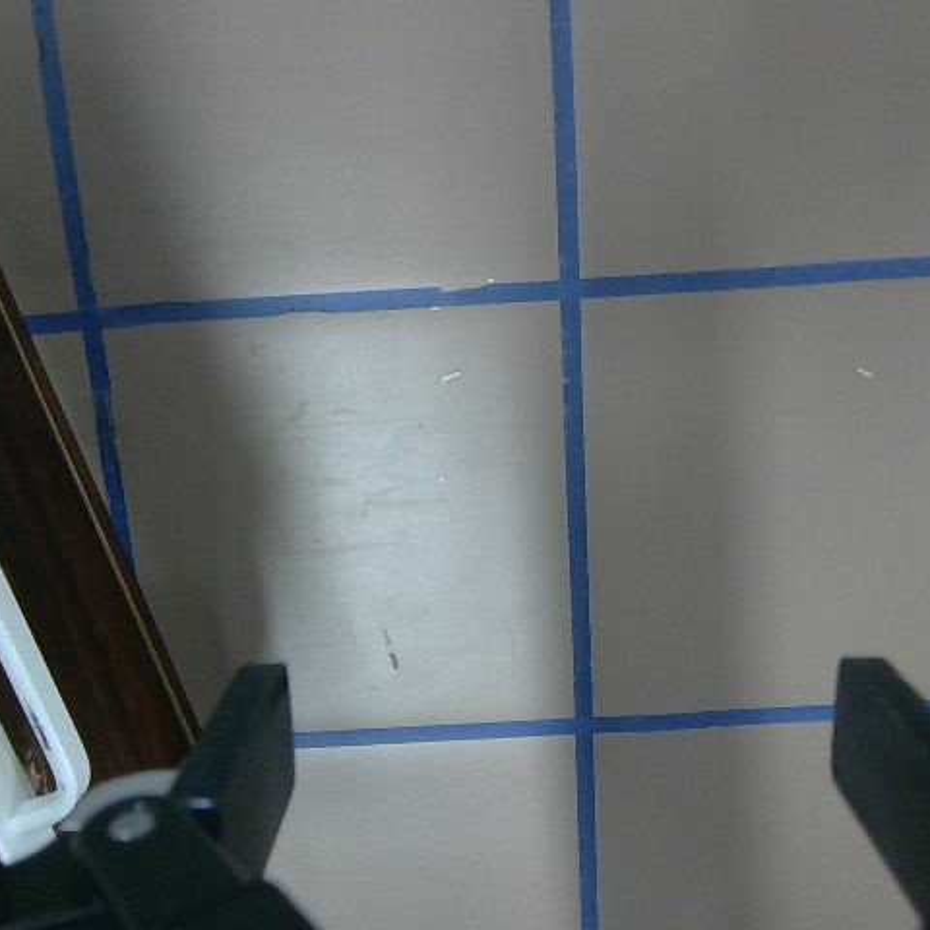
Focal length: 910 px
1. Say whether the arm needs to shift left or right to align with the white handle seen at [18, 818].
It's left for the white handle seen at [18, 818].
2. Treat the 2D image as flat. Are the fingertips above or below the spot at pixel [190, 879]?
The fingertips appear above the spot at pixel [190, 879] in the 2D image.
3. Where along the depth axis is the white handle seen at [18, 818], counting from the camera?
32.3cm from the camera.
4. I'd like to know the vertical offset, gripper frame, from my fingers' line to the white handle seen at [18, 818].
Around 12.1cm down, I think.
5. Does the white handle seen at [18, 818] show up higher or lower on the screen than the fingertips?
In the photo, the white handle seen at [18, 818] appears lower than the fingertips.
